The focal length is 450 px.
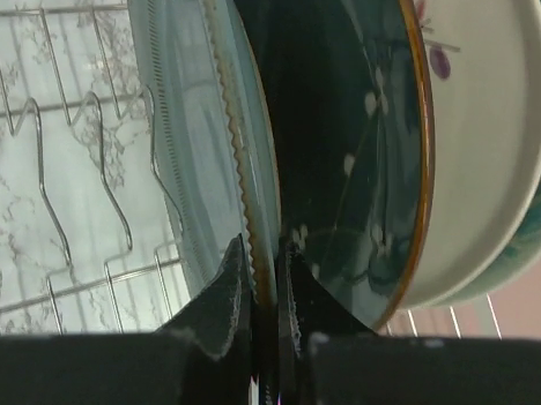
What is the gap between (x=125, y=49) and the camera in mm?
310

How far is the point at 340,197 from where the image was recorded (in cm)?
17.2

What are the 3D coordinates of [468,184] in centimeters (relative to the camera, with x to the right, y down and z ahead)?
(8.1, -0.8, 18.4)

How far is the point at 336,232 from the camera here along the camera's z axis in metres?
0.179

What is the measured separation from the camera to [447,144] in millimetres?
189

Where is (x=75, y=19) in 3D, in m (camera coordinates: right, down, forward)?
(-0.131, -0.124, 0.300)

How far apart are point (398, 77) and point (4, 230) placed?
24.7 cm

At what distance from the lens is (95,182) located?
29.2 cm

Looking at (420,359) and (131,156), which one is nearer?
(420,359)

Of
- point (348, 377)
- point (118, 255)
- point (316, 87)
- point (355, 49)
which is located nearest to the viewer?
point (348, 377)

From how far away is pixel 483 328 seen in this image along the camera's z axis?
382 mm

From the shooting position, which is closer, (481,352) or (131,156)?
(481,352)

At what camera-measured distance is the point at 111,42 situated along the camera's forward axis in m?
0.307

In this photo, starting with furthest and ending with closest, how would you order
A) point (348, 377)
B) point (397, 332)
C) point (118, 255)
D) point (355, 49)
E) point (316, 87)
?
point (397, 332)
point (118, 255)
point (316, 87)
point (355, 49)
point (348, 377)

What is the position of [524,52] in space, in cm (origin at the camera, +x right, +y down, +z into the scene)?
(9.1, -5.4, 15.9)

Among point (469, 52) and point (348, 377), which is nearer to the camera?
point (348, 377)

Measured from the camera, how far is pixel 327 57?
156 mm

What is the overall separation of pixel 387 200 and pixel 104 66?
0.236m

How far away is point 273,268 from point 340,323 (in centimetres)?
3.0

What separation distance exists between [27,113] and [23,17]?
0.064 meters

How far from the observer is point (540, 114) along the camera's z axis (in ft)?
0.519

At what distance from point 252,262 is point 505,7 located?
0.439ft

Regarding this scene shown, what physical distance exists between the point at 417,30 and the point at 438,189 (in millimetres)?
93
